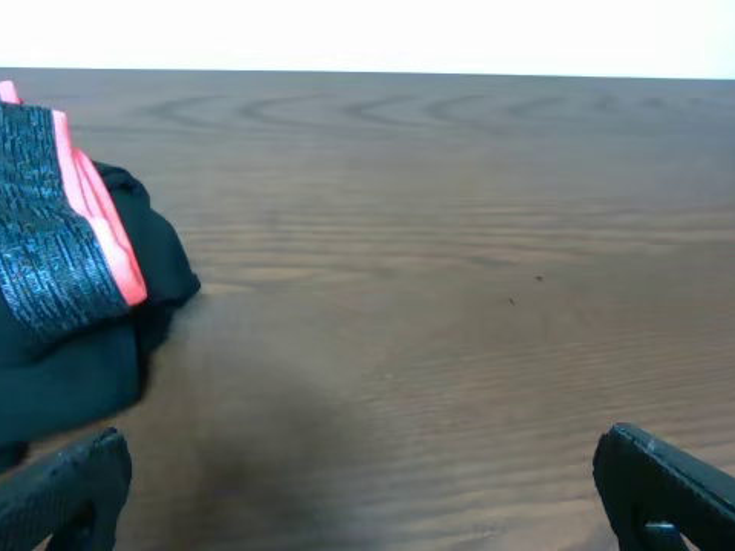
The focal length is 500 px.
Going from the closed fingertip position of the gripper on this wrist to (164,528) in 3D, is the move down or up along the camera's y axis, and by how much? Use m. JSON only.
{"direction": "down", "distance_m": 0.083}

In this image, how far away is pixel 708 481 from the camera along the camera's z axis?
6.8 centimetres

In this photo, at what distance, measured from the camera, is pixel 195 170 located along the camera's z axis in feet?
1.389

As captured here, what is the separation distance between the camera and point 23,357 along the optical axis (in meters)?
0.212

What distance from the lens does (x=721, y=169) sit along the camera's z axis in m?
0.551

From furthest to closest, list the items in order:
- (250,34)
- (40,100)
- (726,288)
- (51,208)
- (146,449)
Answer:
(250,34), (40,100), (726,288), (146,449), (51,208)

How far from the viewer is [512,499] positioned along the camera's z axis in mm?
257

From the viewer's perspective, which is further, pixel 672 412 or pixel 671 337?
pixel 671 337

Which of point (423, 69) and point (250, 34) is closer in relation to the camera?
point (250, 34)

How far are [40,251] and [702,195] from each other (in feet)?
1.863

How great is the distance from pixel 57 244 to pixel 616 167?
513 millimetres

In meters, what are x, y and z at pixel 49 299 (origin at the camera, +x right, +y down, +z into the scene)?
(-0.126, 0.009, 0.195)

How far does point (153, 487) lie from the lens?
9.40 inches

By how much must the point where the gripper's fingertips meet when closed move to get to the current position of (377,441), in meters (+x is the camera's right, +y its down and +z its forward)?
(0.007, 0.057, 0.175)

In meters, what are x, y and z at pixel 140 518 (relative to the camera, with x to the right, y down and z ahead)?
(-0.106, 0.113, 0.228)

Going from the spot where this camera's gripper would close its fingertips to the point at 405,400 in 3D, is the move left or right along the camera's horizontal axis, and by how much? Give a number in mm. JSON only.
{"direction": "right", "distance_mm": 23}

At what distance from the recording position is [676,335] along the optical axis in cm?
35.7

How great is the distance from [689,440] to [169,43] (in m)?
0.602

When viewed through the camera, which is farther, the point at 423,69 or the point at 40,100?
the point at 423,69

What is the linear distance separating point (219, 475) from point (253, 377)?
5.9cm

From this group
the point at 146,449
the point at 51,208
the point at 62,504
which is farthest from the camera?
the point at 146,449

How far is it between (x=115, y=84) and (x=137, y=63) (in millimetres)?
58

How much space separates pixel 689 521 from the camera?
2.71 inches

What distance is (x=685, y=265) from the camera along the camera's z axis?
0.418 m

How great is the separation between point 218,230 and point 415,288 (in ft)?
0.505

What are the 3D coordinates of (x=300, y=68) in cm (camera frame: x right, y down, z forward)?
(-8.1, -25.1, 60.1)

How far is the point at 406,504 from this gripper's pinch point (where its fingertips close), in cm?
17.5
